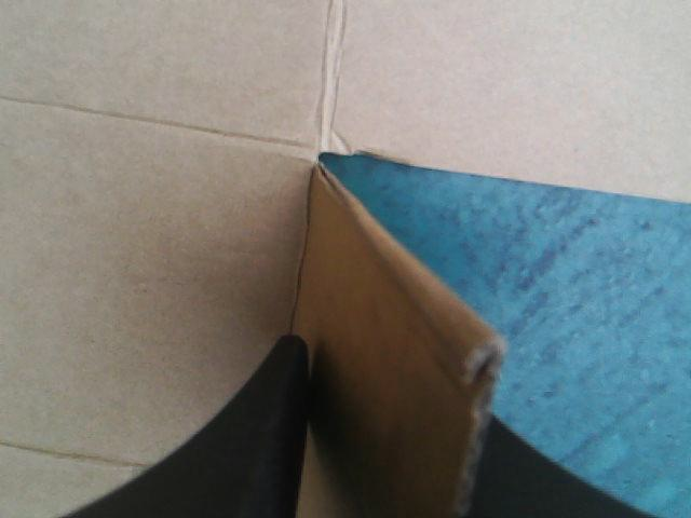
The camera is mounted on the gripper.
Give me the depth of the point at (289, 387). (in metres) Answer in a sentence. The distance between the lens and the point at (289, 387) is 0.094 metres.
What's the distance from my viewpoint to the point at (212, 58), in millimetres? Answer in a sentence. The distance from the camera to the point at (212, 58) is 129 millimetres.
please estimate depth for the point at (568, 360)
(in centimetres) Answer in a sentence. The point at (568, 360) has a depth from the camera of 14.9 centimetres.
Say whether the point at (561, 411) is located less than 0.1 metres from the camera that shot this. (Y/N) N
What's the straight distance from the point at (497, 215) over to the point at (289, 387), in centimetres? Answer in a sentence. Going straight from the point at (497, 215) to the point at (289, 387) covers 7.4 centimetres.
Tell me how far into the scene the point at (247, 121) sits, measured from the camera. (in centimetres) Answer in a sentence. The estimated depth of the point at (247, 121) from the camera is 13.3 centimetres.
